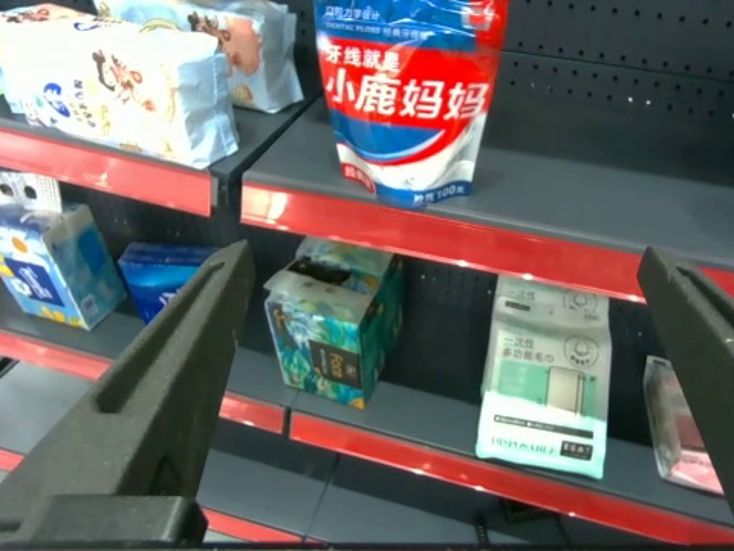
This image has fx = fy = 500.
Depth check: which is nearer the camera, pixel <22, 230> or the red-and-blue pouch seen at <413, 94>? The red-and-blue pouch seen at <413, 94>.
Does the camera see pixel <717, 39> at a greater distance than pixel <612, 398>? no
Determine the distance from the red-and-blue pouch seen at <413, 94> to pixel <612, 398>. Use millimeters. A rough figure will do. 587 millimeters or so.
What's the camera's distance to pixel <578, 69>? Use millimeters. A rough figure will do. 582 millimeters from the camera.
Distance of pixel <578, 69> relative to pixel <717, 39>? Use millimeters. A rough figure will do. Roughly 144 millimeters.
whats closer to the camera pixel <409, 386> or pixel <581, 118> Pixel <581, 118> sits closer.
